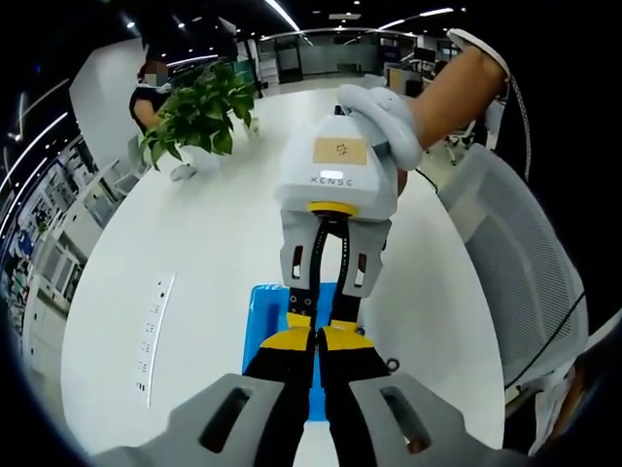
The range from the camera to the spot at pixel column 386, row 66 is 3472 millimeters.
When the container located at column 259, row 326 and the spot at pixel column 224, row 146 are compared by camera distance, the farther is the spot at pixel column 224, row 146.
The estimated distance from the spot at pixel column 288, row 95 to the container located at column 259, row 326 is 1597 millimeters.
The range offset of the spot at pixel column 222, row 374 beyond the spot at pixel column 286, row 231 is 61 millimeters.
The spot at pixel column 388, row 220 sits 144 millimeters from the camera.
Of the spot at pixel column 343, row 62 and the spot at pixel column 288, row 95, the one nearer the lens is the spot at pixel column 288, row 95.
